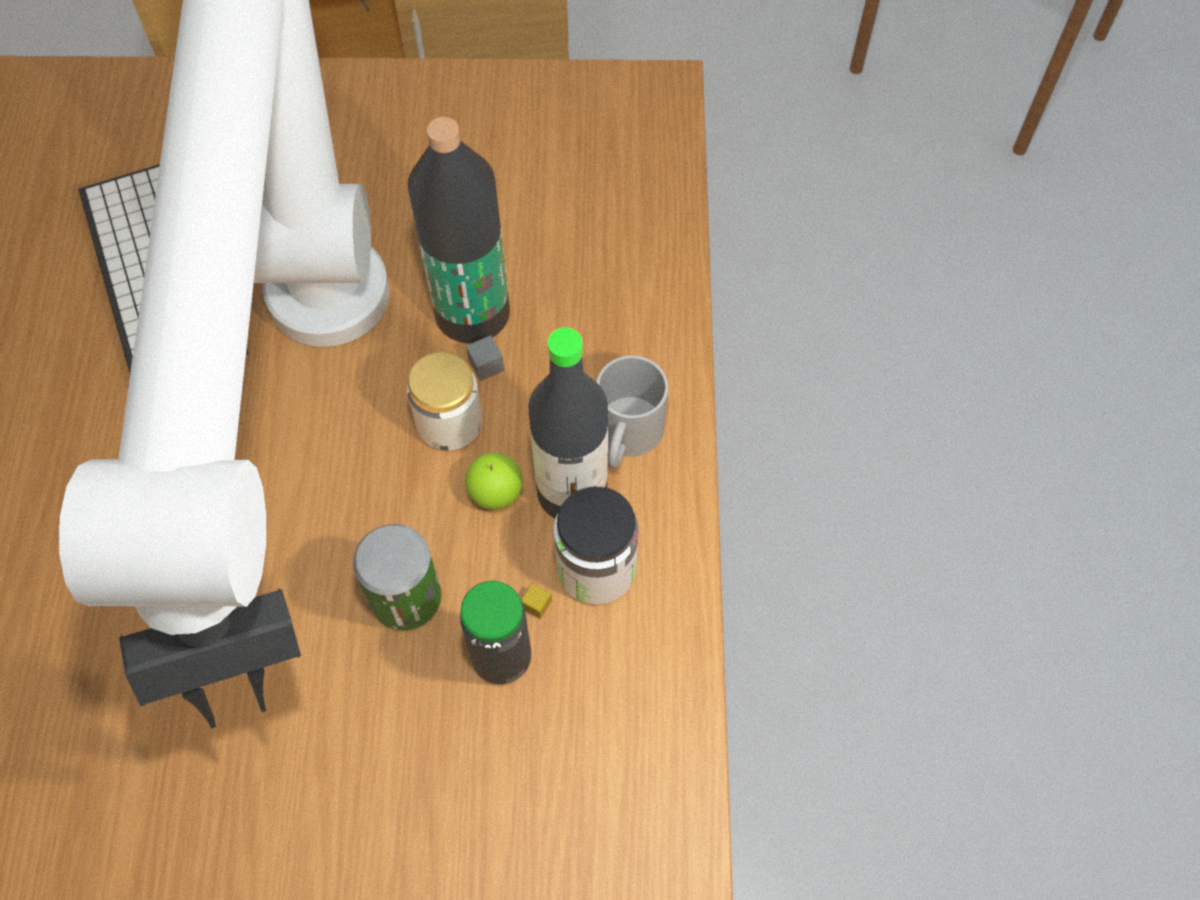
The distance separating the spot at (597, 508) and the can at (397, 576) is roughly 20 centimeters.
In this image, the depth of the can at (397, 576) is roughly 122 centimeters.
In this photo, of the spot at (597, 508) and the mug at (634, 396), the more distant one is the mug at (634, 396).
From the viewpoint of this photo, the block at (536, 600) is 130 centimeters away.
